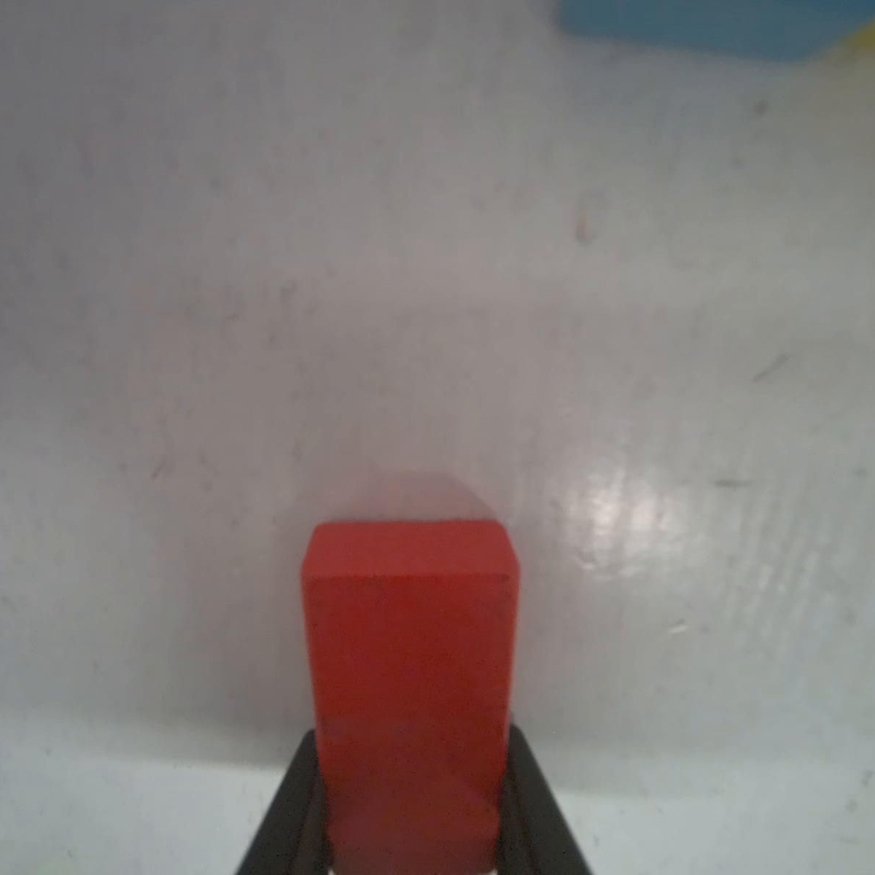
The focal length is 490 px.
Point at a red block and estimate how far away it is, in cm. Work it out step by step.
Pixel: (410, 680)
Opposite edges: (313, 697), (510, 697)
Size in pixels = 510 − 313 = 197 px
Physical size ≈ 2.7 cm
Distance from the camera = focal length × physical size / size in pixels = 490 × 2.7 / 197 = 6.7 cm
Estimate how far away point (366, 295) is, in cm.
6.4
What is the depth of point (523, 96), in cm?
5.5
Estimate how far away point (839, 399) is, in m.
0.065
